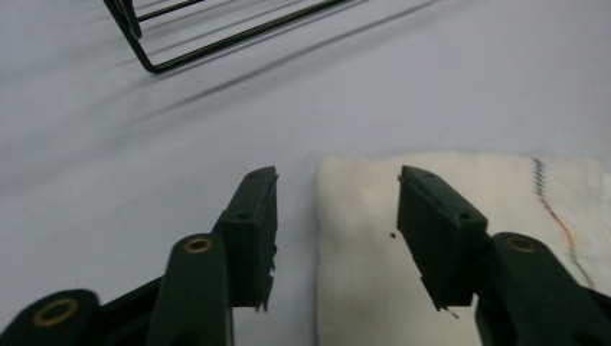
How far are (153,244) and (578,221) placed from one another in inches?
7.38

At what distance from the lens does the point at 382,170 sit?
145 mm

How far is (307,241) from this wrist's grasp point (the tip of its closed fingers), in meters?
0.034

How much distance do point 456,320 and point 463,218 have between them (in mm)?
48

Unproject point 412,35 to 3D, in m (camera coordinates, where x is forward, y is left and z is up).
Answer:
(0.196, -0.067, 0.087)

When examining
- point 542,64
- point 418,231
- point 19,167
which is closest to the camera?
point 418,231

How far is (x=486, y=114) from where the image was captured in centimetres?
17.5

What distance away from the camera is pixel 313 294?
12.9 centimetres

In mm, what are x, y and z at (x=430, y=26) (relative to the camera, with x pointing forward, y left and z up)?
(200, -80, 94)

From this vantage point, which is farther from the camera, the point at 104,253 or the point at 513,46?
the point at 513,46

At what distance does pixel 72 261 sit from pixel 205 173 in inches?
2.48

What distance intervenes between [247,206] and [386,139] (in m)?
0.106

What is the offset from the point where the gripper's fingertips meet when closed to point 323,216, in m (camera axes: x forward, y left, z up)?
(0.025, 0.002, -0.012)

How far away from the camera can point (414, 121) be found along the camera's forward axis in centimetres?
16.9

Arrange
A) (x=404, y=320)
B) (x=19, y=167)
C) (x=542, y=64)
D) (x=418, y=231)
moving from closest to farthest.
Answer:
(x=418, y=231) < (x=404, y=320) < (x=19, y=167) < (x=542, y=64)

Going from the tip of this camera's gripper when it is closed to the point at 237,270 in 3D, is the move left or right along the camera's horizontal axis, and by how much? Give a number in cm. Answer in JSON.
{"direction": "left", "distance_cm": 2.6}

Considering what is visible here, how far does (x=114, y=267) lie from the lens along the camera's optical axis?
0.415 feet

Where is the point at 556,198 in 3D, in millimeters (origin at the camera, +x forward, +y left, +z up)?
(144, -116, -12)

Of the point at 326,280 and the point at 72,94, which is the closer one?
the point at 326,280

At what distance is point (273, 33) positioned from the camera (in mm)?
186

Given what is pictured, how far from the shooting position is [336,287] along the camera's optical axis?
0.126 m

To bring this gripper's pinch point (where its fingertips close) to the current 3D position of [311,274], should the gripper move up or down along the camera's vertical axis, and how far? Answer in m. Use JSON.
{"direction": "down", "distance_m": 0.035}

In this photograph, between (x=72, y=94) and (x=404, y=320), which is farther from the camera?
(x=72, y=94)

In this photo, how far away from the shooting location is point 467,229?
0.228ft

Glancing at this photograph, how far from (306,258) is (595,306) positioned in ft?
0.320

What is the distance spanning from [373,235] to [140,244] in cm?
9.7

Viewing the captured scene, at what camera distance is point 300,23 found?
0.191m
